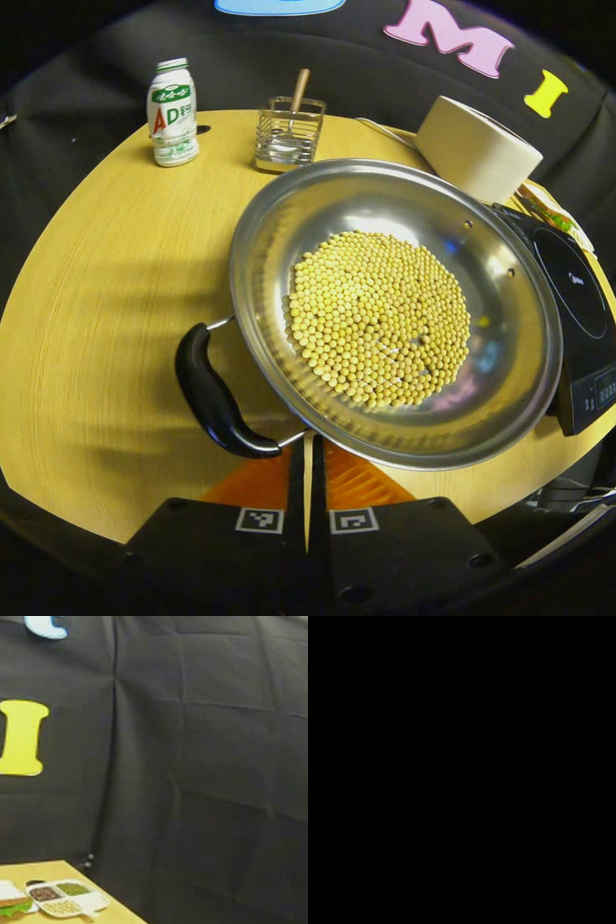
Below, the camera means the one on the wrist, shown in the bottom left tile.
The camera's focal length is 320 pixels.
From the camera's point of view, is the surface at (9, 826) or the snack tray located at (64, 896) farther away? The surface at (9, 826) is farther.
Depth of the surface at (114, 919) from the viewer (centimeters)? Maybe 58.4 cm.
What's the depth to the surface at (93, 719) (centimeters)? 115.3 cm.
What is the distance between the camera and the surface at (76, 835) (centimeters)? It's about 113.1 cm away.
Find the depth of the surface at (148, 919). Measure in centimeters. About 106.8 cm.
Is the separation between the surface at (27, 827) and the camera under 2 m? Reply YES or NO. YES
